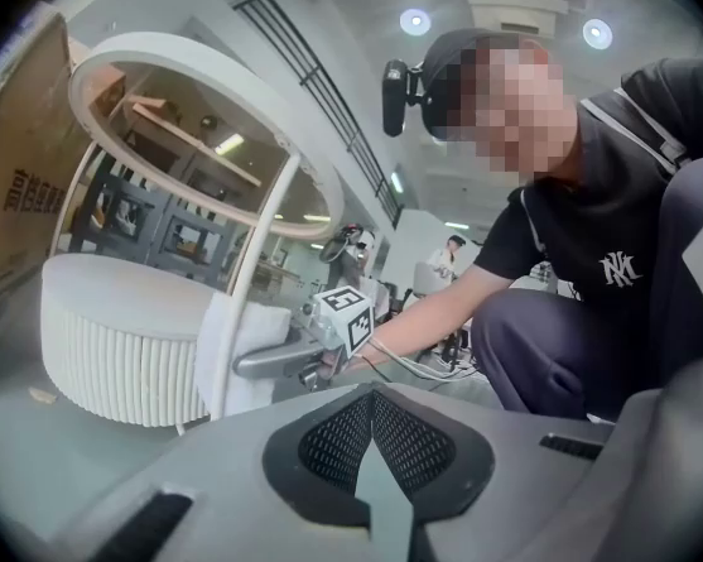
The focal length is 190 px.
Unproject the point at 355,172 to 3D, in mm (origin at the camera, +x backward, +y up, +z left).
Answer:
(-3563, 2215, -54)

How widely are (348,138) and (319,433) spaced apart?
4.465 m

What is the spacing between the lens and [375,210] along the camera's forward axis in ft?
15.082

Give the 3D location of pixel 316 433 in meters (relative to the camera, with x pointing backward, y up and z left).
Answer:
(-0.061, -0.059, 0.015)

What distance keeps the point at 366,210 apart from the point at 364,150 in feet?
4.571

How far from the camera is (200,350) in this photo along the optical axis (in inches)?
6.16

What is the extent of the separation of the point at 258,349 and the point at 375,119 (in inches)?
213.40

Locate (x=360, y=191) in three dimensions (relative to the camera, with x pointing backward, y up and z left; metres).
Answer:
(-3.878, 1.944, -0.174)

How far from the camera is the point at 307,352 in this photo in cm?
21.7

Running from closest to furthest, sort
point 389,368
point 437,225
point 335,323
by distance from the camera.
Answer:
1. point 335,323
2. point 389,368
3. point 437,225

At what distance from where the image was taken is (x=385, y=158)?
464.7 centimetres

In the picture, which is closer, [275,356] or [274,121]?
[274,121]

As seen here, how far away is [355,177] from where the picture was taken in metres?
3.611

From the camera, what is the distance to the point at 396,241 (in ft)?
18.202

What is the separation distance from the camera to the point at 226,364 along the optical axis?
16.6cm

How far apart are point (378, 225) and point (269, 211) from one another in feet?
16.455

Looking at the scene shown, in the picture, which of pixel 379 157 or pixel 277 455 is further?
pixel 379 157

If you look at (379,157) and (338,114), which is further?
(379,157)

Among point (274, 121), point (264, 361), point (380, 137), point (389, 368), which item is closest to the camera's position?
point (274, 121)

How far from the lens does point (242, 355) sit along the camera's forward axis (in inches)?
7.06

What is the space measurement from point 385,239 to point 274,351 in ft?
18.521

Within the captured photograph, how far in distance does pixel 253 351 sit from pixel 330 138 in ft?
11.855

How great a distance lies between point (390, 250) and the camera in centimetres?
551.7
